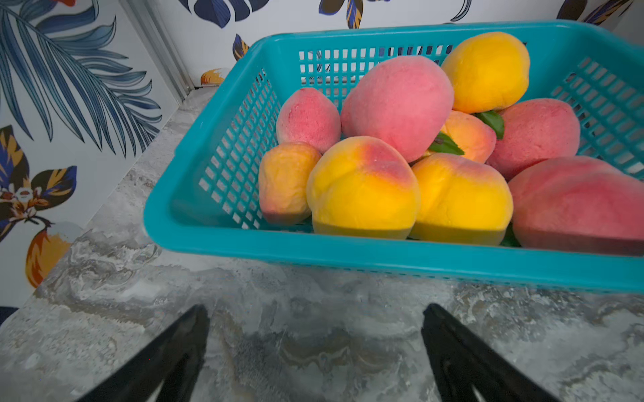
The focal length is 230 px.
For this image, determine the depth of the point at x=113, y=257.
a. 375 mm b. 613 mm c. 229 mm
Answer: c. 229 mm
What is the direct line distance between the point at x=316, y=187 and the point at x=318, y=260?
a. 37 mm b. 56 mm
Answer: b. 56 mm
The point at x=318, y=260 is how far from the camera?
a. 100 mm b. 174 mm
Answer: a. 100 mm
Does the camera see the point at x=297, y=275 at a greater distance than the point at x=348, y=364?
a. No b. Yes
Answer: b. Yes
